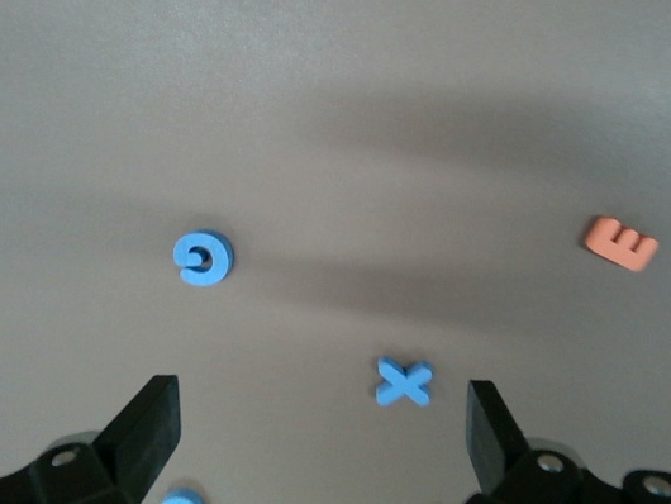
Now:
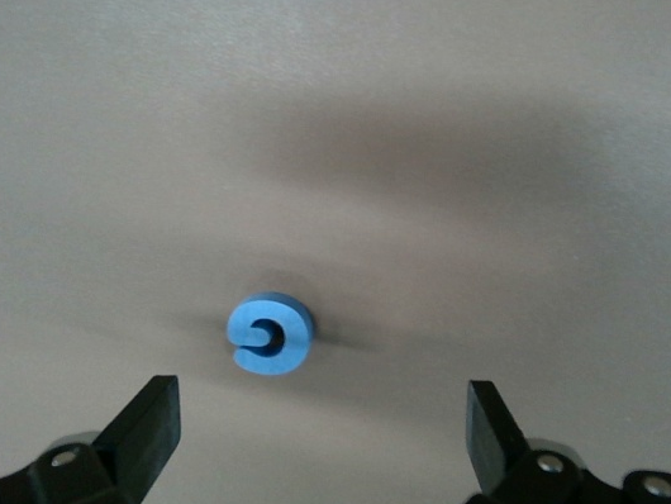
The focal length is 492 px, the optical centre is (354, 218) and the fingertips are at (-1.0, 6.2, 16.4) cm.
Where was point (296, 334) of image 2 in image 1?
[219, 255]
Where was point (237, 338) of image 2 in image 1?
[180, 261]
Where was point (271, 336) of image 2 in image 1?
[203, 258]
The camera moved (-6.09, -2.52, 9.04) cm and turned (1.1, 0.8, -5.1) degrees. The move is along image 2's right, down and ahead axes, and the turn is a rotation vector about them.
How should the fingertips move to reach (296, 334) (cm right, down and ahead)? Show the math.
Match in image 1: (219, 255)
Lens distortion: small
Corrected for the turn = (219, 255) rotated by (-1.1, -0.8, 5.1) degrees = (208, 252)
Shift in x = 208 − 296 = -88 px
Pixels from centre = 208 − 354 = -146 px
Depth = (focal length × move right − pixels from centre × move ahead) ÷ shift = (492 × (-6.09) − (-146) × 9.04) ÷ (-88) = (-2996.28 − (-1319.84)) ÷ (-88) = -1676.44 ÷ (-88) = 19.1 cm
Right of the camera = (x − centre x) × depth ÷ focal length = (296 − 354) × 19.1 ÷ 492 = -2.3 cm
Down from the camera = (y − centre y) × depth ÷ focal length = (334 − 218) × 19.1 ÷ 492 = 4.5 cm
Offset = (right, down, depth) − fingertips = (-2.3, 4.5, 19.1) − (-1.0, 6.2, 16.4) = (-1.3, -1.7, 2.7) cm
Is that point where the fingertips would close? no
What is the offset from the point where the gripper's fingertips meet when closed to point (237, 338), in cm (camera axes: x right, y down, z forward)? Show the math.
Match in image 1: (180, 261)
Lens distortion: small
Corrected for the turn = (180, 261) rotated by (-1.1, -0.8, 5.1) degrees = (168, 255)
Shift in y = 255 − 338 = -83 px
Pixels from centre = 255 − 218 = 37 px
Depth = (focal length × move down − pixels from centre × move ahead) ÷ shift = (492 × (-2.52) − 37 × 9.04) ÷ (-83) = (-1239.84 − 334.48) ÷ (-83) = -1574.32 ÷ (-83) = 19.0 cm
Right of the camera = (x − centre x) × depth ÷ focal length = (237 − 354) × 19.0 ÷ 492 = -4.5 cm
Down from the camera = (y − centre y) × depth ÷ focal length = (338 − 218) × 19.0 ÷ 492 = 4.6 cm
Offset = (right, down, depth) − fingertips = (-4.5, 4.6, 19.0) − (-1.0, 6.2, 16.4) = (-3.5, -1.6, 2.6) cm
Is that point where the fingertips would close? no
